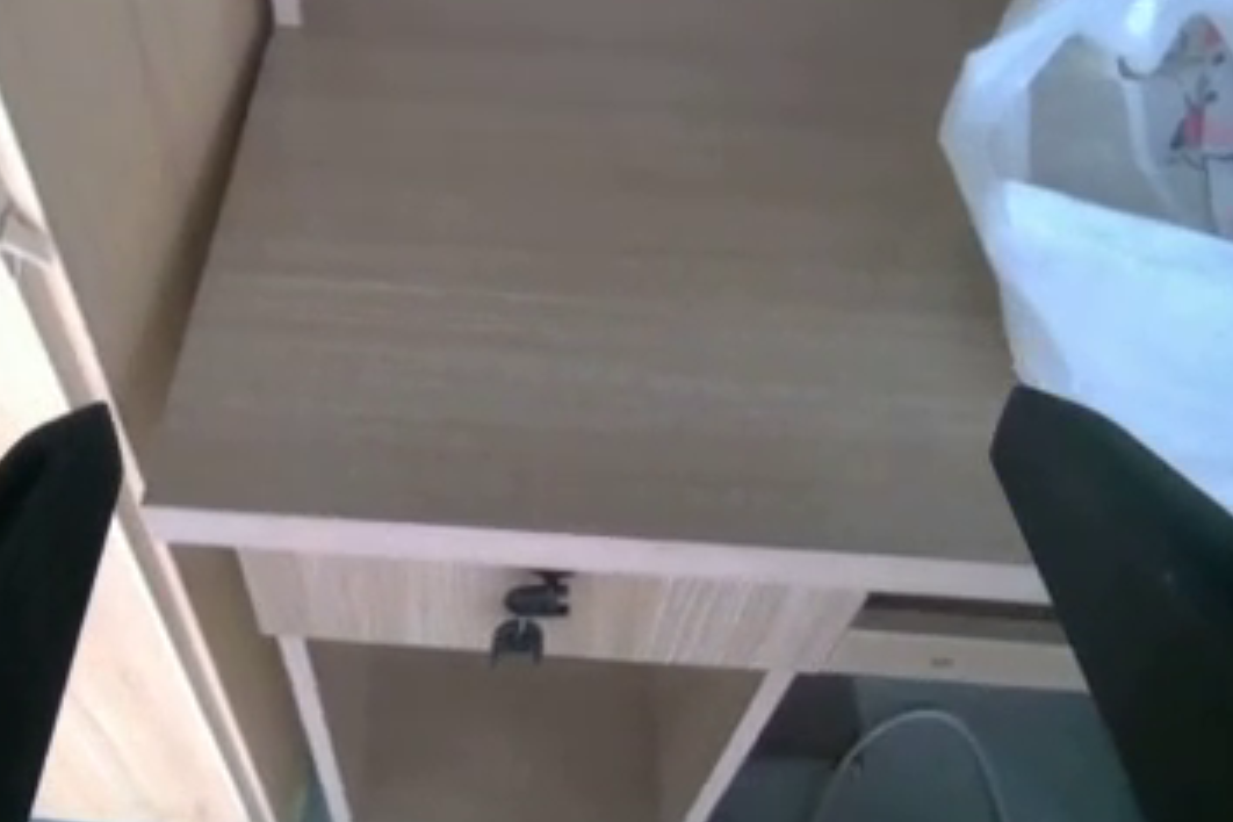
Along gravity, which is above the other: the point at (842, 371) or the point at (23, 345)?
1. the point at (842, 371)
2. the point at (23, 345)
2
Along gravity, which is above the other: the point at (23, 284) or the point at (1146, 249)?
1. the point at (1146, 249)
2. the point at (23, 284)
1
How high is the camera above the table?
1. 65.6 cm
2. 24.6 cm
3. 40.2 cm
3
